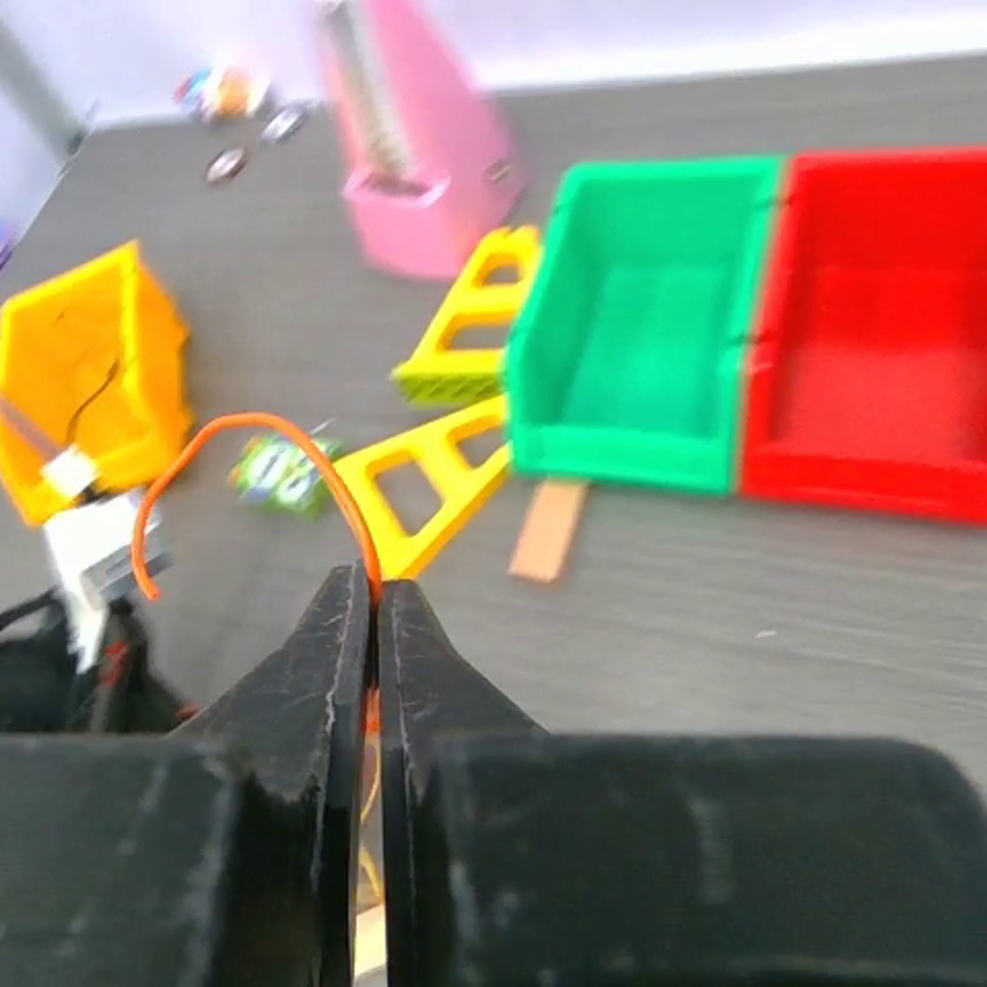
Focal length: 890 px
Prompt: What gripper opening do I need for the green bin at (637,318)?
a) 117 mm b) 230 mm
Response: a

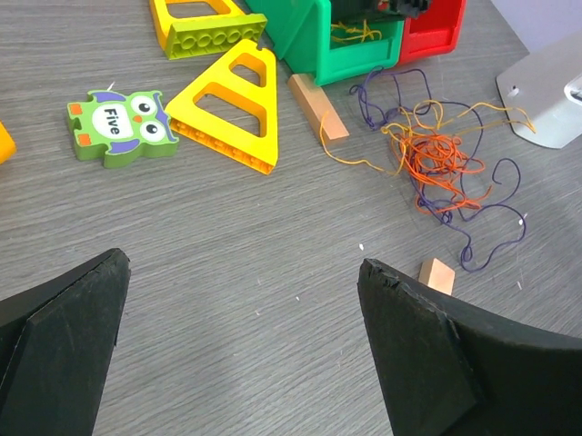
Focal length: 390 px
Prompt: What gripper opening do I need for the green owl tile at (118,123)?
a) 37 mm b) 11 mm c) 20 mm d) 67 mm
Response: d

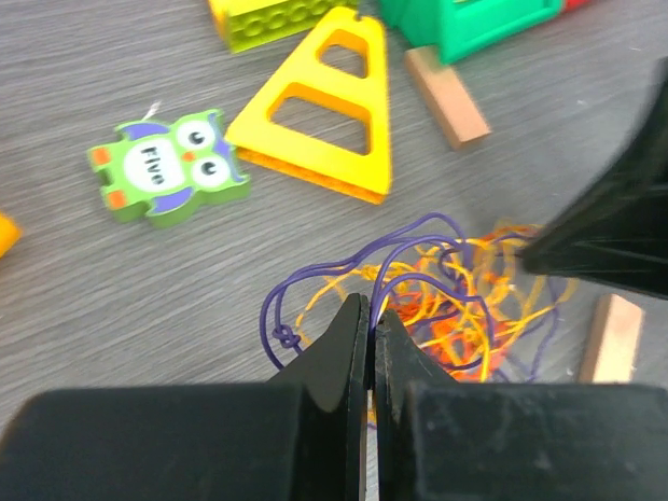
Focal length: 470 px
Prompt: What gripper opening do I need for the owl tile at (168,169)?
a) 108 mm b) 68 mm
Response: b

